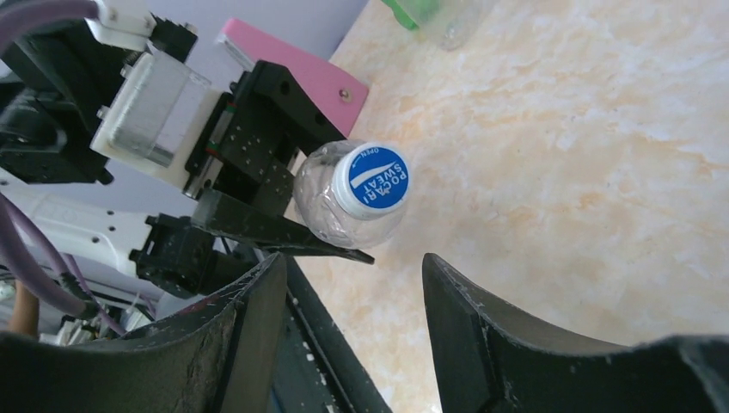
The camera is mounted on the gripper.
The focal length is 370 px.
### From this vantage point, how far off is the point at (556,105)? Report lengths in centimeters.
Around 30.0 cm.

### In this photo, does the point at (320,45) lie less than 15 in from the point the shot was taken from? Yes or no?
No.

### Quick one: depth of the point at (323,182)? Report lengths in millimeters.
Around 189 mm.

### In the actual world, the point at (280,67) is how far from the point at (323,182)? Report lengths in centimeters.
Around 7.2 cm.

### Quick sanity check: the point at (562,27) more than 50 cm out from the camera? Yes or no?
No.

